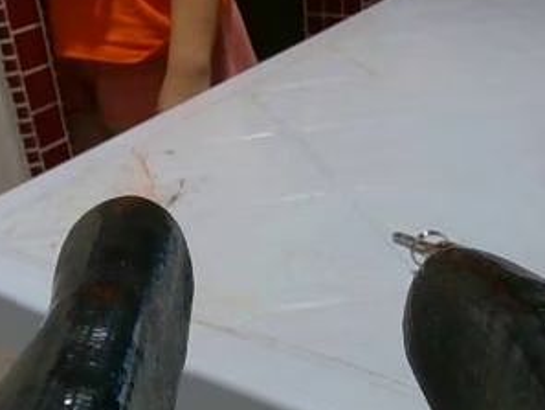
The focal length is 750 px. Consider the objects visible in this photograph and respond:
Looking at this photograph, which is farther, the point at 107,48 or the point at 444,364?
the point at 107,48

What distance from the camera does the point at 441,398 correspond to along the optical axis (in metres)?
0.096

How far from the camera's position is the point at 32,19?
35.26 inches

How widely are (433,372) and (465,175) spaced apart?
15.39 inches

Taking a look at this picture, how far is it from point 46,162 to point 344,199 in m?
0.583

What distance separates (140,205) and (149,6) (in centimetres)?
84.8

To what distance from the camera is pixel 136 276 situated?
0.258ft

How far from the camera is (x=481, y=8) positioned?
89.4 centimetres

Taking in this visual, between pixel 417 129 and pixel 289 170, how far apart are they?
0.107 m

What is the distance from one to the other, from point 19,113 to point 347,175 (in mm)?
563

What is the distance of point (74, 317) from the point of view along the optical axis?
0.232 feet

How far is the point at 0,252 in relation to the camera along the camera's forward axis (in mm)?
440

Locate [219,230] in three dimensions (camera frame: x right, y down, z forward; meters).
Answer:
(-0.031, 0.014, 0.437)

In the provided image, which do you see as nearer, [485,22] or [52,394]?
[52,394]

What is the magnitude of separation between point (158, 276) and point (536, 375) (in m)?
0.040

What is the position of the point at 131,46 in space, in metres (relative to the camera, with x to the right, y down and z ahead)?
(-0.171, -0.191, 0.905)

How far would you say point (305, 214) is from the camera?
17.56 inches

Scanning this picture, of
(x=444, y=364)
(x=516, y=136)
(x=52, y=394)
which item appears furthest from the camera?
(x=516, y=136)

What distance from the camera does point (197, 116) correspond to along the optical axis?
24.49 inches

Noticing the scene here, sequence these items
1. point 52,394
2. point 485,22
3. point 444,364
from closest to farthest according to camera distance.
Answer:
point 52,394, point 444,364, point 485,22

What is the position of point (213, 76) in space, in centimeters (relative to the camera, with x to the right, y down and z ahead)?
(-7.7, -16.9, 98.4)

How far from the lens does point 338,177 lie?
1.600 feet
